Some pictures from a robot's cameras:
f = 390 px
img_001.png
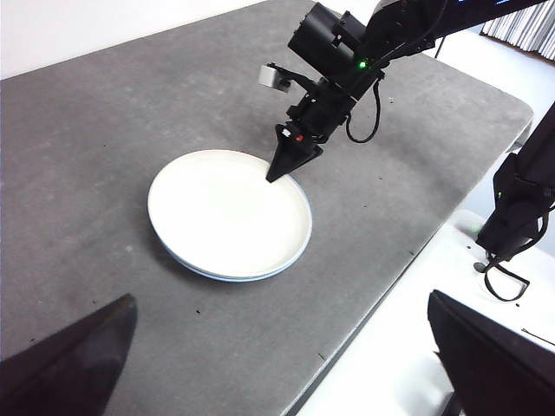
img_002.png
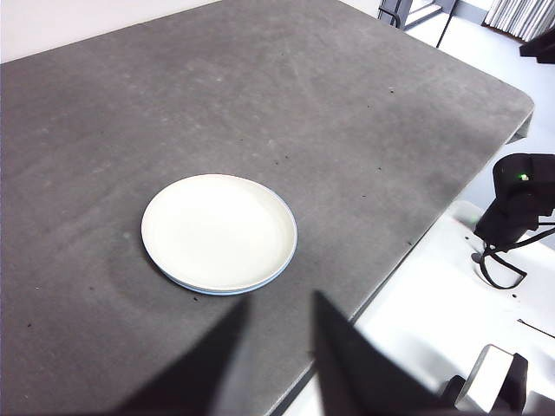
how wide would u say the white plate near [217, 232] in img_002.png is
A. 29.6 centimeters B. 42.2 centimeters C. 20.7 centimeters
C.

